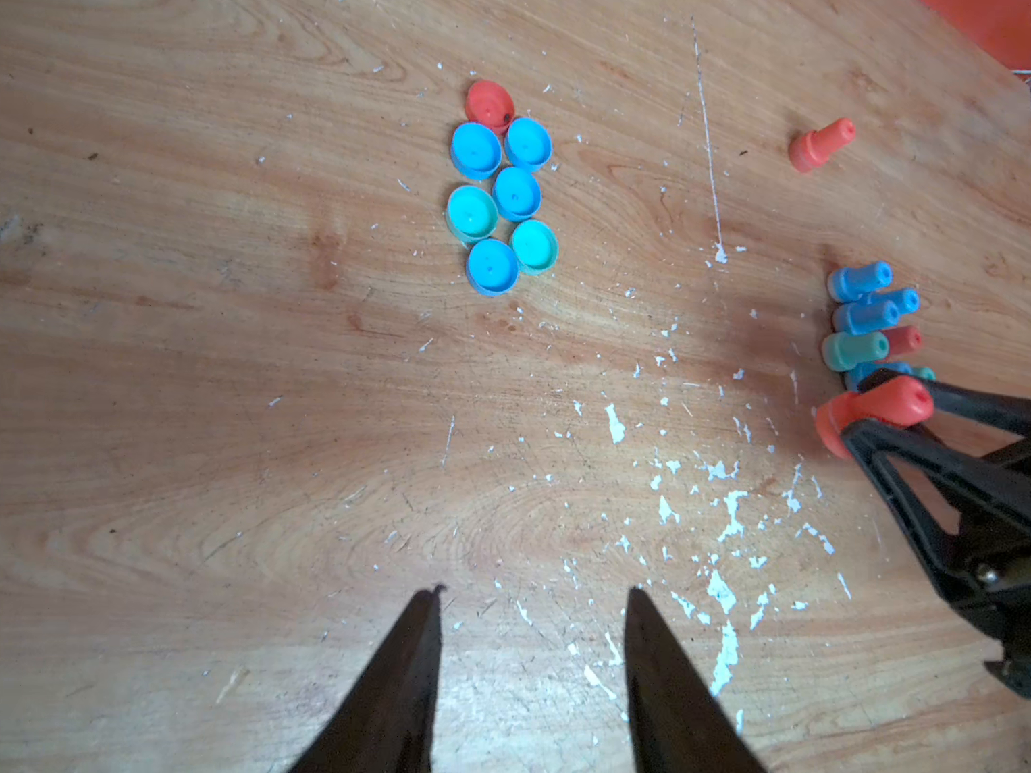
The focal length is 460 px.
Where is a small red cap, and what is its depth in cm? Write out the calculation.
Position in the image: (490, 107)
Endpoints: (467, 93), (513, 117)
Apparent size = sqrt((513 - 467)^2 + (117 - 93)^2) = 52 px
Real size ≈ 2.7 cm
Distance from the camera = focal length * real size / apparent size = 460 * 2.7 / 52 = 23.9 cm
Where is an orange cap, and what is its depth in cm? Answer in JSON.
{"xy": [900, 403], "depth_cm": 18.8}
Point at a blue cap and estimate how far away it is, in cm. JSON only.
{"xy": [477, 150], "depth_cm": 24.1}
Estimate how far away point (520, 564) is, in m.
0.217
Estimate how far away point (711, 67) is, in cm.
33.6
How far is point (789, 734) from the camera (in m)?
0.263
